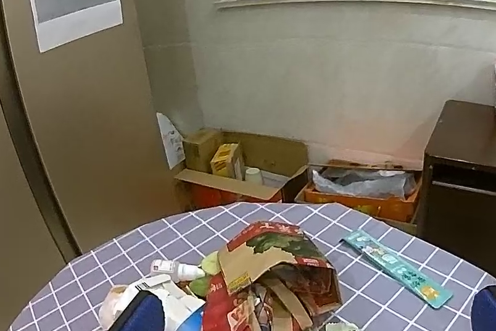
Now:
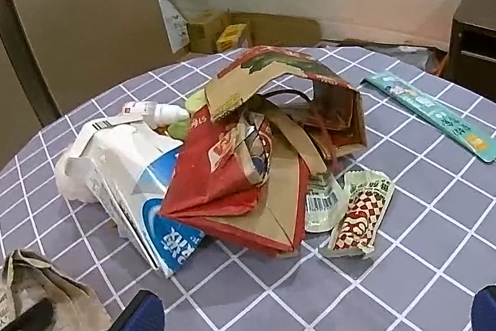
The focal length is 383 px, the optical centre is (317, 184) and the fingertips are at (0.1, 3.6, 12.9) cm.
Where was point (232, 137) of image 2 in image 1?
[245, 309]
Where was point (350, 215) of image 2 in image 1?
out of view
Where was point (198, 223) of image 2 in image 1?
out of view
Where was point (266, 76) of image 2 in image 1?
[267, 262]
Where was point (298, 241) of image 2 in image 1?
out of view
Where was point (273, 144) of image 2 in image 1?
[273, 310]
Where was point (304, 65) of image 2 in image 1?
[294, 246]
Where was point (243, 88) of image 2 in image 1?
[250, 268]
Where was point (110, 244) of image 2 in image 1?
out of view
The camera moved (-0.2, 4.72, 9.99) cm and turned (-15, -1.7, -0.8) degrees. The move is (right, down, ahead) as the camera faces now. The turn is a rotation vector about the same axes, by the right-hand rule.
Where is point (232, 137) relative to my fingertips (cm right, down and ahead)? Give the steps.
Match in image 1: (245, 309)
Lens distortion: too large to triangulate
Estimated depth ≈ 21.4 cm
Right of the camera = (x - centre x) · depth / focal length = (232 - 317) · 21.4 / 383 = -4.7 cm
Down from the camera = (y - centre y) · depth / focal length = (137 - 184) · 21.4 / 383 = -2.6 cm
Offset = (right, down, depth) - fingertips = (-4.7, -2.6, 21.4) - (0.1, 3.6, 12.9) = (-4.8, -6.2, 8.5) cm
Would closing now pinch that exact spot? no
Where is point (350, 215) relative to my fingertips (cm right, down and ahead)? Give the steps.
Match in image 1: out of view, so can't triangulate
Estimated depth ≈ 23.8 cm
Right of the camera = (x - centre x) · depth / focal length = (350 - 317) · 23.8 / 383 = 2.1 cm
Down from the camera = (y - centre y) · depth / focal length = (215 - 184) · 23.8 / 383 = 1.9 cm
Offset = (right, down, depth) - fingertips = (2.1, 1.9, 23.8) - (0.1, 3.6, 12.9) = (2.0, -1.7, 10.9) cm
Would closing now pinch that exact spot? no
